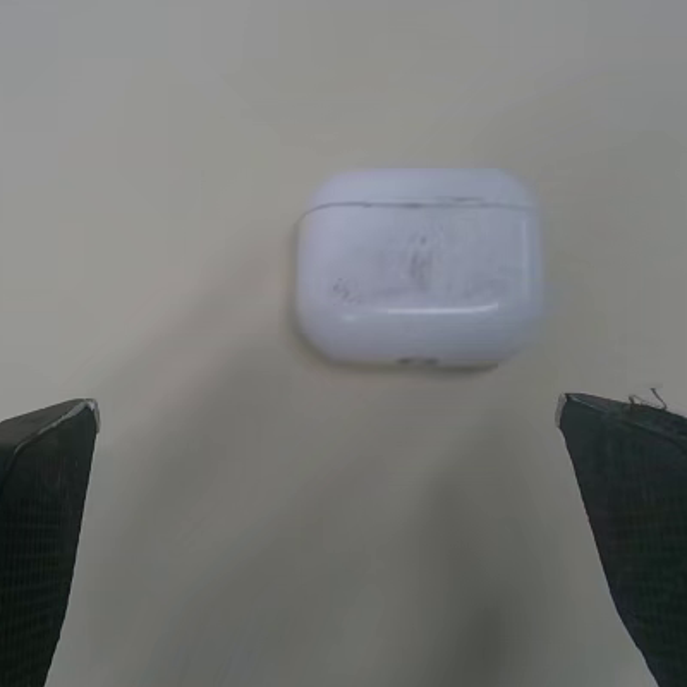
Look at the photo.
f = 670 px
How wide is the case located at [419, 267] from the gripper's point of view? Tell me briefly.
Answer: Close to 1.8 inches.
